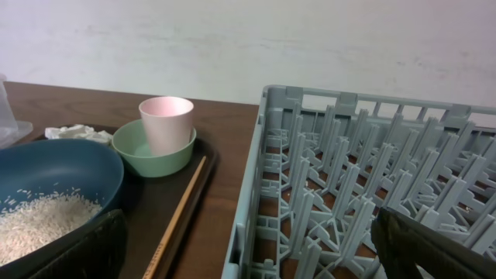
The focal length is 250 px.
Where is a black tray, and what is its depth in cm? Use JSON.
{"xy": [150, 194], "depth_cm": 33.0}
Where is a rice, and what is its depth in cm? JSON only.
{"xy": [45, 218], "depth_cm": 27.7}
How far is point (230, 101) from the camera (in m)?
0.614
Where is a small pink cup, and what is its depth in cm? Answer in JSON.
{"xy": [171, 121], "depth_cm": 33.6}
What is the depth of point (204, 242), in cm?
27.6
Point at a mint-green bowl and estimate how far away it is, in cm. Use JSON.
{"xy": [149, 166], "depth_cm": 33.4}
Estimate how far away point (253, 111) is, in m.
0.583
